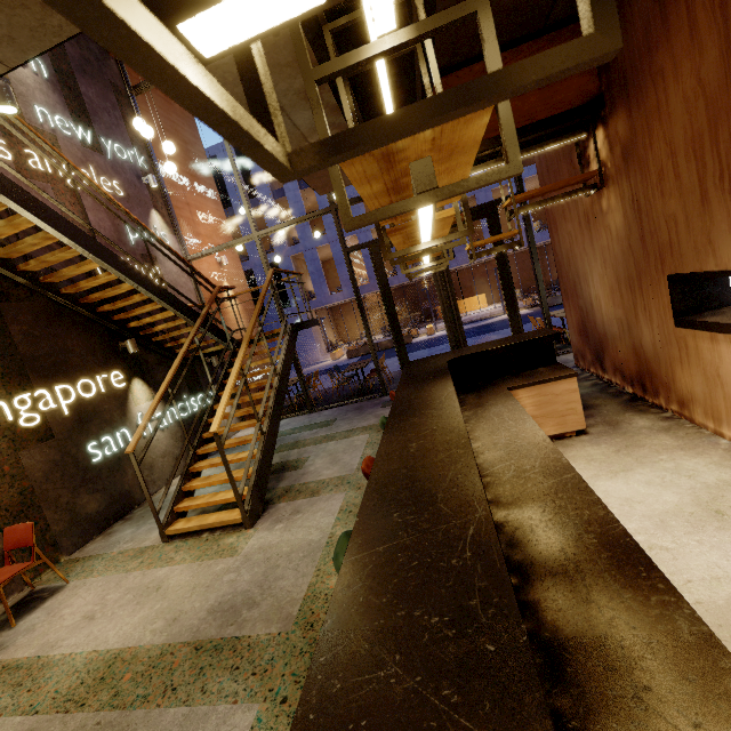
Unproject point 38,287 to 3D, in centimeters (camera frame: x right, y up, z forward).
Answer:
(-481, 115, 538)

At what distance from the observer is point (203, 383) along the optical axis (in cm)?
877

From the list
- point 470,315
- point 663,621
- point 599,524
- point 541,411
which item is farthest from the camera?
point 470,315

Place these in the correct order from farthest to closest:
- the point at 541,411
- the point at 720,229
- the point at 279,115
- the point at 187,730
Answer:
the point at 541,411 → the point at 720,229 → the point at 187,730 → the point at 279,115

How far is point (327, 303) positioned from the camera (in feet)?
85.7

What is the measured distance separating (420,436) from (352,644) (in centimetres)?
154

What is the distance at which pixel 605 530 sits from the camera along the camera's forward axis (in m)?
1.78

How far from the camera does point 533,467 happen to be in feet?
8.22

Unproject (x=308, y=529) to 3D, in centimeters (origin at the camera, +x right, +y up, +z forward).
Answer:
(-63, -182, 405)

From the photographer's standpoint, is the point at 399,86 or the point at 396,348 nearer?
the point at 399,86

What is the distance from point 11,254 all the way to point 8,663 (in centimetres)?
478

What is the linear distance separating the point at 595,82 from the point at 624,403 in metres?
3.90

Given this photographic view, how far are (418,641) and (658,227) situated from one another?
4516 millimetres

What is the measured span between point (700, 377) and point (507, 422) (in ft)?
6.98

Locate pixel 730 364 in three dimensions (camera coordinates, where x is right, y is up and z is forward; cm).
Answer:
(326, 1, 326)

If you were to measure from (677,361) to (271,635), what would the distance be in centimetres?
477

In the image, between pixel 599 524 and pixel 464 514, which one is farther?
pixel 599 524

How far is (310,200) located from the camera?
2791 centimetres

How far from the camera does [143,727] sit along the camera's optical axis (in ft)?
7.63

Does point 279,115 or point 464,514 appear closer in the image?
point 279,115

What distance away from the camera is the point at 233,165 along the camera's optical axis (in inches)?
337

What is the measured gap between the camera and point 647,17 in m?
3.22

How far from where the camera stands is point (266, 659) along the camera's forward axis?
2.56 meters
